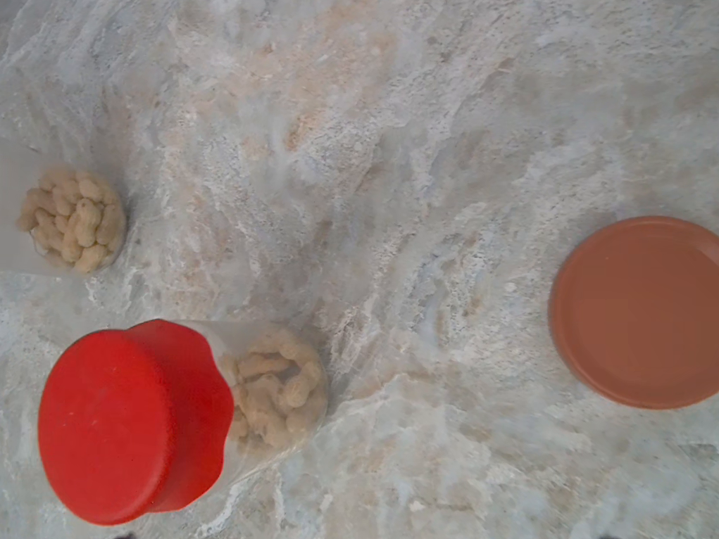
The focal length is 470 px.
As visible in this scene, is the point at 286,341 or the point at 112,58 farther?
the point at 112,58

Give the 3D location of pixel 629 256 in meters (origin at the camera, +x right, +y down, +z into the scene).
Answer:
(0.124, -0.005, 0.213)

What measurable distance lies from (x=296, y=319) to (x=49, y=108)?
275 mm

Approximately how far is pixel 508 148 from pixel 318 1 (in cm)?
15.4

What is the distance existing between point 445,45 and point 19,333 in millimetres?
372

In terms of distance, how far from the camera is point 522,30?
26.1 cm

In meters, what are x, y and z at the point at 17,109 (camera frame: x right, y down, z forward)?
(-0.282, -0.122, 0.407)

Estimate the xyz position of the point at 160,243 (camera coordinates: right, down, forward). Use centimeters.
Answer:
(-13.8, -1.6, 33.6)

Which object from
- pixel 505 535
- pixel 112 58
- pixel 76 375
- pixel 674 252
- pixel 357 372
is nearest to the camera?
pixel 76 375

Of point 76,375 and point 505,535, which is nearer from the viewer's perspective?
point 76,375

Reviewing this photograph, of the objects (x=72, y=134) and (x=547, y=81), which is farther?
(x=72, y=134)

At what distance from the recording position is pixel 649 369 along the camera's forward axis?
0.21m

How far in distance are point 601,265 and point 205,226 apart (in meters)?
0.24

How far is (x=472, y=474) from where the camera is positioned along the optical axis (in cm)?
24.3

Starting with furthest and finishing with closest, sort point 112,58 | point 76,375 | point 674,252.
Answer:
point 112,58
point 674,252
point 76,375

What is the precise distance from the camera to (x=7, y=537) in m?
0.36

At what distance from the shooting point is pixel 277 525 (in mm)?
280

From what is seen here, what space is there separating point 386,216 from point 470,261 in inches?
2.16

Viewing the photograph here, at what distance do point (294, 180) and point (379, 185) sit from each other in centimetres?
5.6

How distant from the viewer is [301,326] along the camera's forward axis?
0.948ft

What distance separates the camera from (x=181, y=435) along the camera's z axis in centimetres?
16.1

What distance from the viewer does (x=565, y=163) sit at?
24.5 centimetres

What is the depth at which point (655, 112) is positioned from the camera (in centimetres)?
23.3
